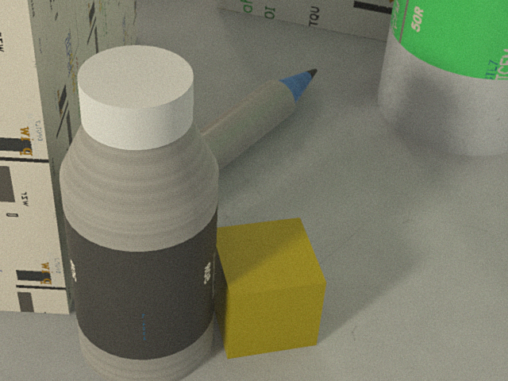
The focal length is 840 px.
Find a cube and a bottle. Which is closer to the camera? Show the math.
Cube: pixel (267, 287), depth ≈ 26.5 cm
Bottle: pixel (140, 217), depth ≈ 22.4 cm
Depths: 22.4 < 26.5
Closer to the camera: bottle
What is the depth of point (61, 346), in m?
0.28
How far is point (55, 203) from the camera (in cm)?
26.1
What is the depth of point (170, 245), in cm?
23.2
